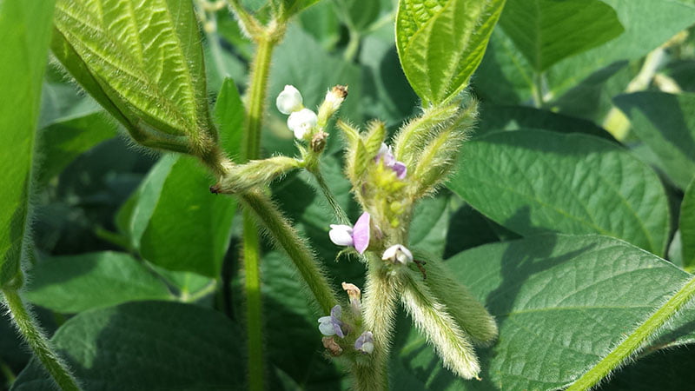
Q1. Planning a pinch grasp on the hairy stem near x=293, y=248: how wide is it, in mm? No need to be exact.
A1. 4 millimeters.

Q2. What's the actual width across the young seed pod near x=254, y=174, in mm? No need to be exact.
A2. 5 millimeters.

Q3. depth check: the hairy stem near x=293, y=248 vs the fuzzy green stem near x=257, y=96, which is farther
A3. The fuzzy green stem.

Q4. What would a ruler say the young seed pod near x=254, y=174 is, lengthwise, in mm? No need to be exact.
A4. 17 millimeters.

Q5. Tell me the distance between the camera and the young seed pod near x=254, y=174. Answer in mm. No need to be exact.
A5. 202 millimeters.

